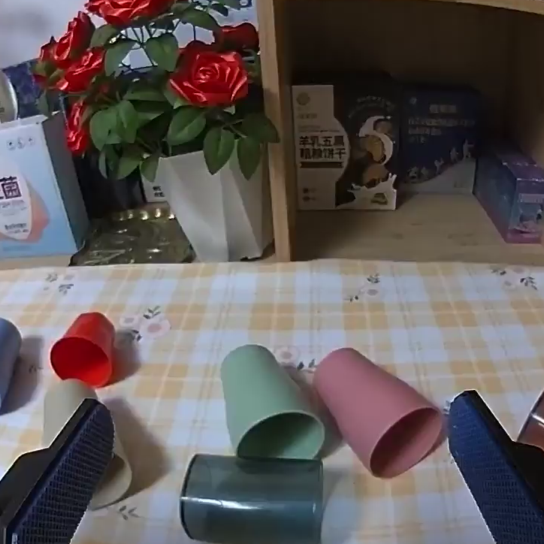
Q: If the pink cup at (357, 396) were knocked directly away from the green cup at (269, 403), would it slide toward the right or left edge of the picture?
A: right
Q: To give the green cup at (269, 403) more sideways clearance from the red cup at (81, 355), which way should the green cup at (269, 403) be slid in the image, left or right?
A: right
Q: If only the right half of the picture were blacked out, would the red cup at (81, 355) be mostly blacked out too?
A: no
